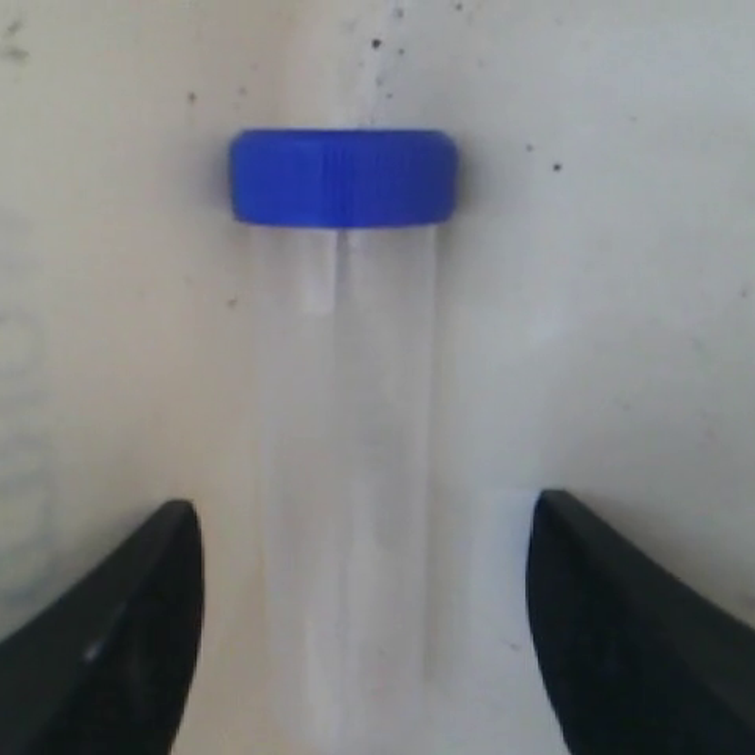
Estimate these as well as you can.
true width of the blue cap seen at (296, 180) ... 1.2 cm
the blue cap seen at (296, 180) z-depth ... 9.8 cm
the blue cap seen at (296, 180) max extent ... 3.1 cm
